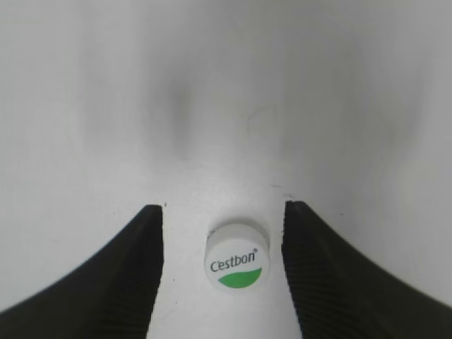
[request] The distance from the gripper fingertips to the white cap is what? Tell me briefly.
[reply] Something like 38 mm.
